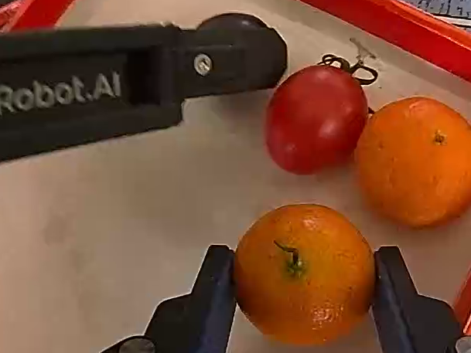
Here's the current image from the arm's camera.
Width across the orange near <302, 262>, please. 3.3 cm.
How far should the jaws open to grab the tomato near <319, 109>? 2.7 cm.
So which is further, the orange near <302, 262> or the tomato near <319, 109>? The tomato.
